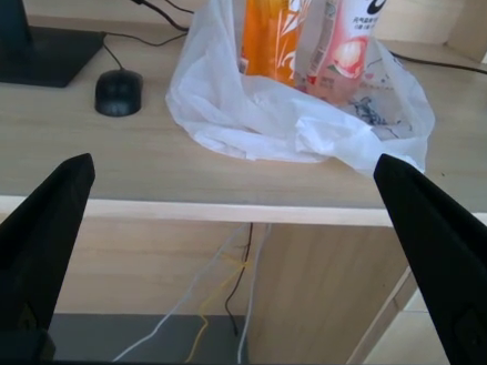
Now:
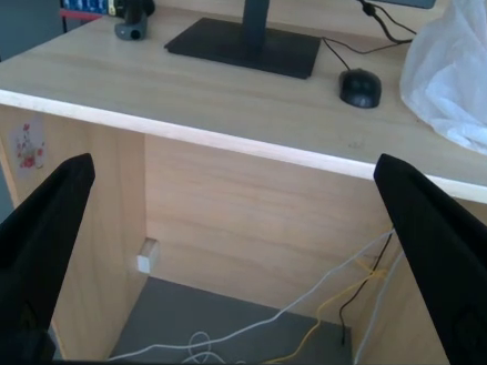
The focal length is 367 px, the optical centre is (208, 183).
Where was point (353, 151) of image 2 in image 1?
hidden
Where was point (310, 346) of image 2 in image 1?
[201, 346]
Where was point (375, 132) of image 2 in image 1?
[115, 149]
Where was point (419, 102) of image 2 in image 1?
[180, 102]
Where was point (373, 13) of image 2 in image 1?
[143, 1]
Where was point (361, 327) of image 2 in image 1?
[246, 316]
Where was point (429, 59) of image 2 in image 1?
[190, 50]
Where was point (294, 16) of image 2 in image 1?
[88, 8]
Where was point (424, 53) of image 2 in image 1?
[189, 44]
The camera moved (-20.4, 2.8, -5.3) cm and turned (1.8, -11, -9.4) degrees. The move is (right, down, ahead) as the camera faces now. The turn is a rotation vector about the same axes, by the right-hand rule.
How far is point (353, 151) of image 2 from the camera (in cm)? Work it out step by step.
In image 1: hidden, so can't triangulate
Estimated depth ≈ 37.3 cm
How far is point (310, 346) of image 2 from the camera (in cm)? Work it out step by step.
In image 1: (201, 346)
Lens distortion: small
Without the rotation = (201, 346) rotated by (-1.8, 11, 9.4) degrees = (244, 364)
Shift in x = 244 - 310 = -66 px
Pixels from centre = 244 - 208 = 36 px
Depth = (focal length × move right - pixels from centre × move ahead) / shift = (367 × (-20.4) - 36 × (-5.3)) / (-66) = (-7486.8 - (-190.8)) / (-66) = -7296 / (-66) = 110.5 cm
